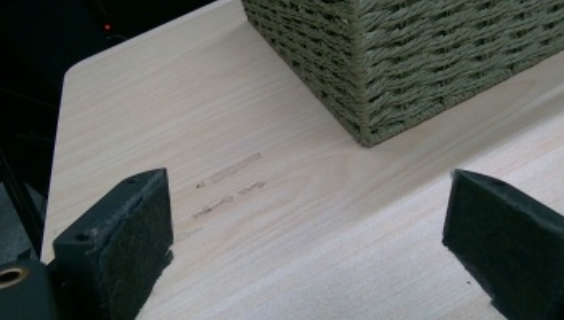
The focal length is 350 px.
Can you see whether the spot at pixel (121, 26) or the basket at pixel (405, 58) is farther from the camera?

spot at pixel (121, 26)

